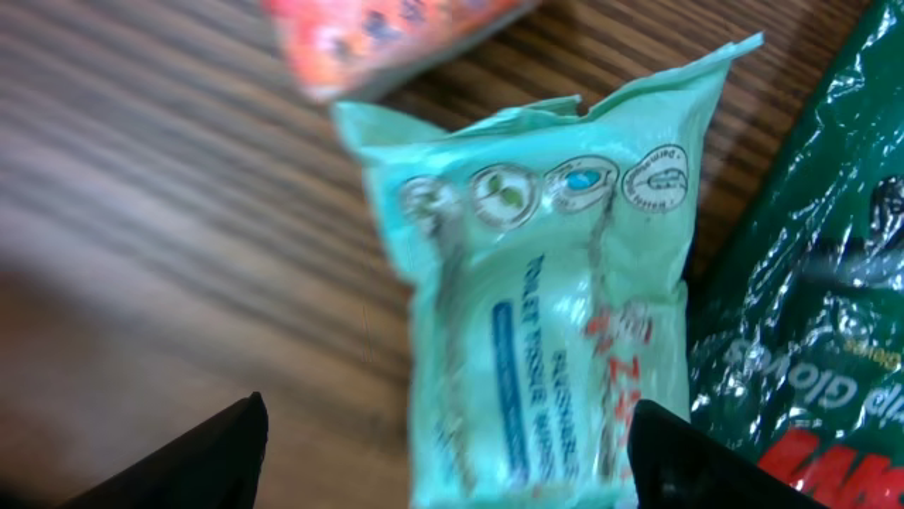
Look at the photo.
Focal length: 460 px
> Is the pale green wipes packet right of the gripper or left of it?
Right
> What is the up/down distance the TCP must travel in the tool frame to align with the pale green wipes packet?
4.2 centimeters up
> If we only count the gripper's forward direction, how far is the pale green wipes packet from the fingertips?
Approx. 1.5 centimeters
